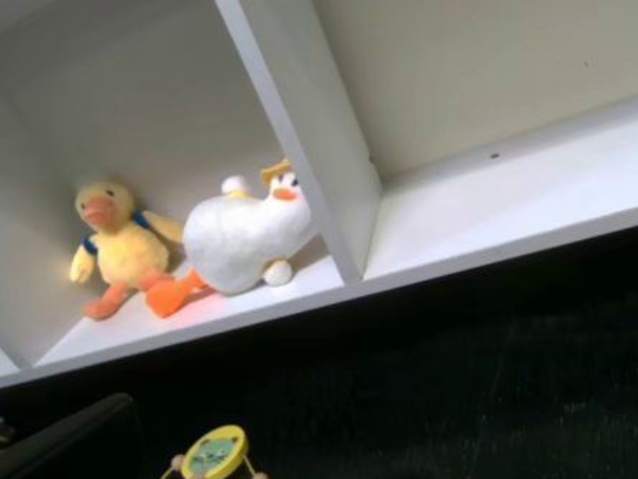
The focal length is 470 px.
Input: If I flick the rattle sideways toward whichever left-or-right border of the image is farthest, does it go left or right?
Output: right
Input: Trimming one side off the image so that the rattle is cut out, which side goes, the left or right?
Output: left
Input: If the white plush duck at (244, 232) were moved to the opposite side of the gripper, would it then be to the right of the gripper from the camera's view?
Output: yes
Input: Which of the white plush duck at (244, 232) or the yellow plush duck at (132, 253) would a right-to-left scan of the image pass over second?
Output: the yellow plush duck
